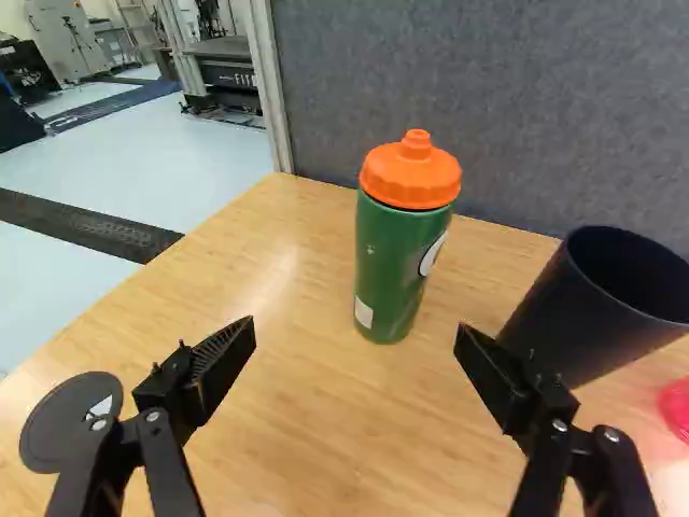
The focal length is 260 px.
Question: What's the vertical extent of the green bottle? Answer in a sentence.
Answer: As it sits, the green bottle is 0.218m tall.

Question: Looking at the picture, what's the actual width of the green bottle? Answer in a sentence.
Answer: The green bottle is roughly 0.066m across.

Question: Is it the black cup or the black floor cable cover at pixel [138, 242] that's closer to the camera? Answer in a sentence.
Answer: The nearer to the camera, of the black cup and the black floor cable cover at pixel [138, 242], is the black cup.

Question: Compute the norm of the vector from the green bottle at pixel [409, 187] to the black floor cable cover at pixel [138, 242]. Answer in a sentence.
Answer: The distance separating the green bottle at pixel [409, 187] and the black floor cable cover at pixel [138, 242] is roughly 1.840m.

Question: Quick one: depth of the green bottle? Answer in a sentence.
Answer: Seen from the camera, the green bottle lies at a depth of 0.160m.

